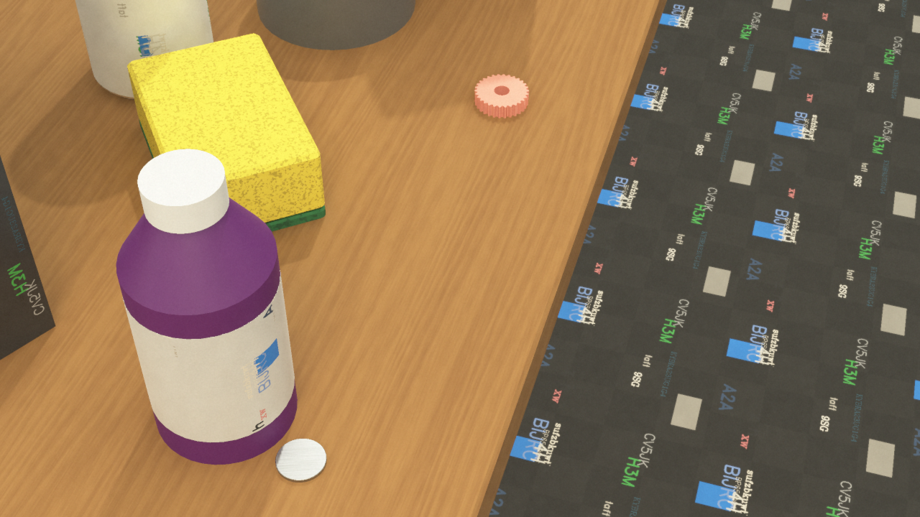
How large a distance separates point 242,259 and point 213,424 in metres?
0.077

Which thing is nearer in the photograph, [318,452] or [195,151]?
[195,151]

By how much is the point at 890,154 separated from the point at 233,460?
1361 mm

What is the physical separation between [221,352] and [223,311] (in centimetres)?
2.1

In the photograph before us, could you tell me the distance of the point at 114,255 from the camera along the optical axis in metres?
0.603

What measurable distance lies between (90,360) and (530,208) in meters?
0.217

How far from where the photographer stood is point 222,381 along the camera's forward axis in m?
0.484

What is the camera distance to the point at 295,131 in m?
0.604

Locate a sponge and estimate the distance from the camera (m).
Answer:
(233,125), 0.607 m

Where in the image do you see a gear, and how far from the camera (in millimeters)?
(501, 95), 678 millimeters

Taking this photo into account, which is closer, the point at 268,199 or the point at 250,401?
the point at 250,401

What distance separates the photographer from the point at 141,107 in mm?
624

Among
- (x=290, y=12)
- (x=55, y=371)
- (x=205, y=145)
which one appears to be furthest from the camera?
(x=290, y=12)

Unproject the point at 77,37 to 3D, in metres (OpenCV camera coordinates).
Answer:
(-0.215, -0.124, 0.725)

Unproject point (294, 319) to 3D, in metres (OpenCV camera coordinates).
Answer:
(-0.074, 0.027, 0.575)

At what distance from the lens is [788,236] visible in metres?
1.580

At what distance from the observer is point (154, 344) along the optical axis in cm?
47.3

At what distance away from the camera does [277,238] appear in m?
0.612

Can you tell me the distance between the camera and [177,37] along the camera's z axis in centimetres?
66.1
